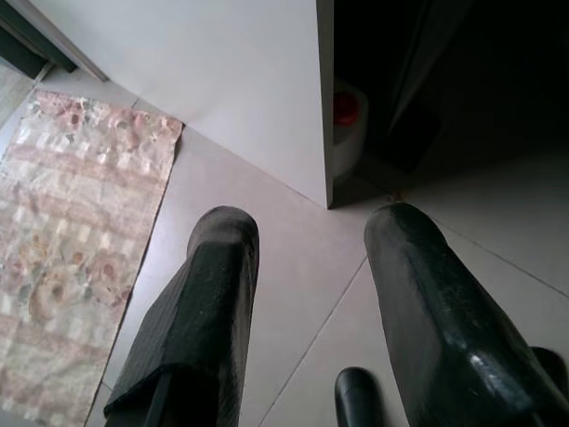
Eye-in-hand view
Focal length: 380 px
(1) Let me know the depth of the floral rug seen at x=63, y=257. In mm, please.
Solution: 751 mm
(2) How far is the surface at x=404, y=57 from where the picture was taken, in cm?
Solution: 39.9 cm
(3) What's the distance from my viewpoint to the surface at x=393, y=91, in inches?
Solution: 18.8 in
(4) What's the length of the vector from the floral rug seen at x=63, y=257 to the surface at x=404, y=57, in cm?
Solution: 71.7 cm
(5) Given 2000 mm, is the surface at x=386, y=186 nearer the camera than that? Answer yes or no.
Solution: Yes
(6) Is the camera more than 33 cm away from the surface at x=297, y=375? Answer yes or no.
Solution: Yes
